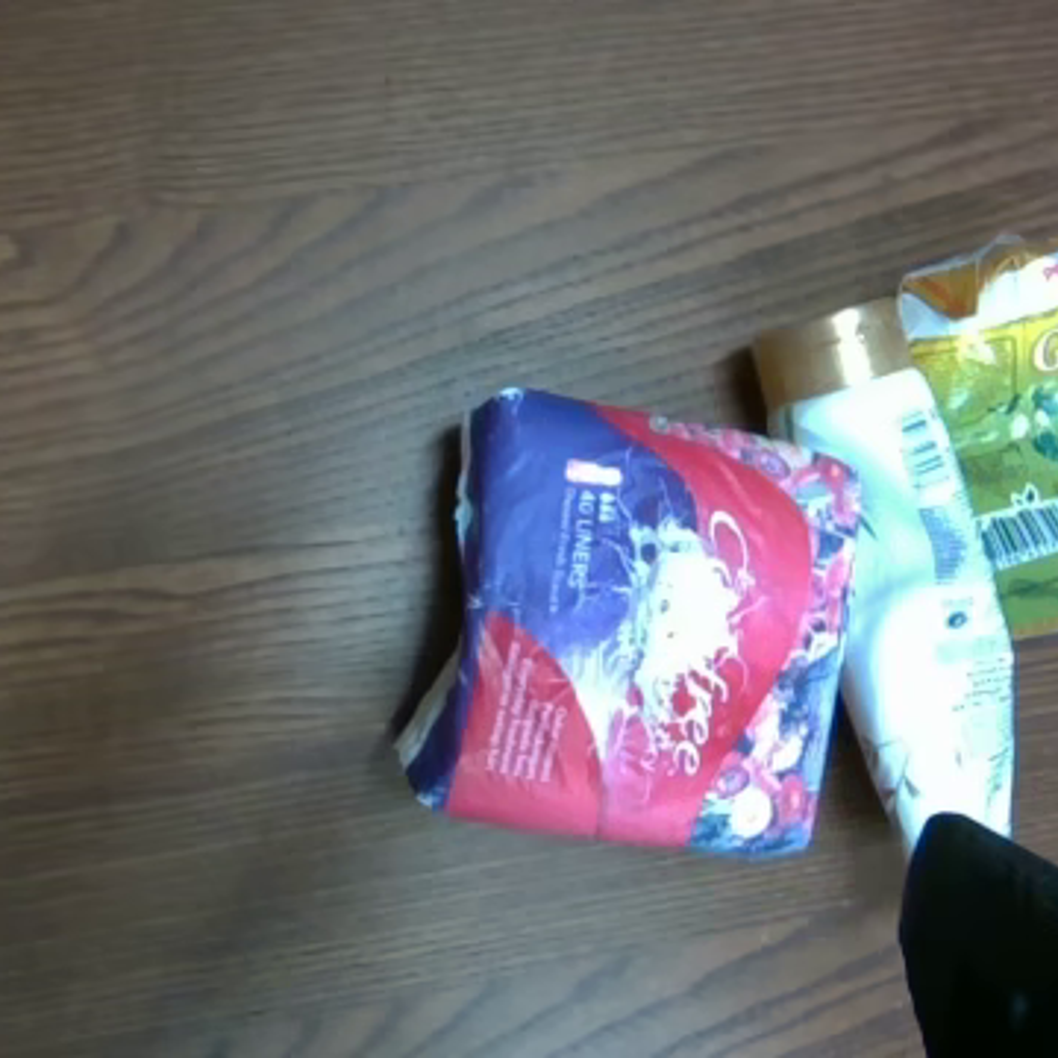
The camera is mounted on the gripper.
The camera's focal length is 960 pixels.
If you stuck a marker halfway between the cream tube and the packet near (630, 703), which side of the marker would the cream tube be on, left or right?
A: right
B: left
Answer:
A
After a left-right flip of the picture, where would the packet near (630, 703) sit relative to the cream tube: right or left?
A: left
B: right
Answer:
B
